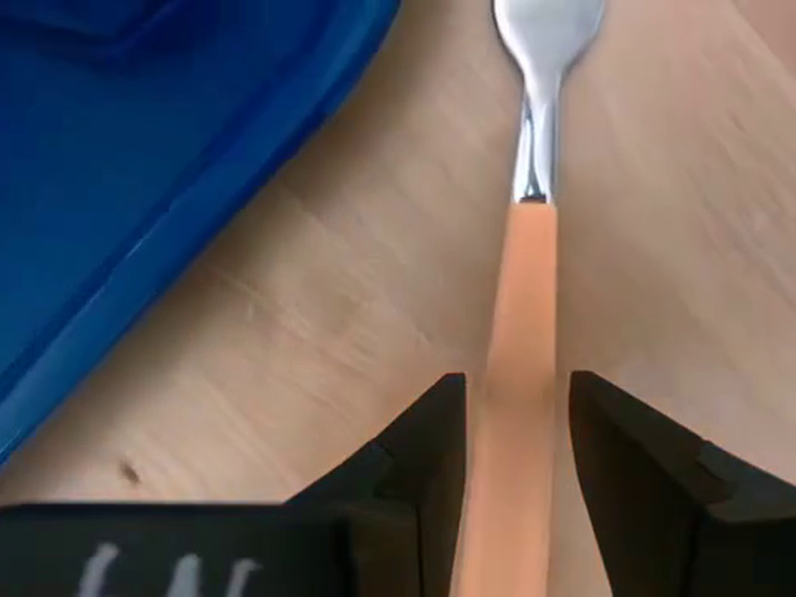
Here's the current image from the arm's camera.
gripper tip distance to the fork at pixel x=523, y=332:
0.5 inches
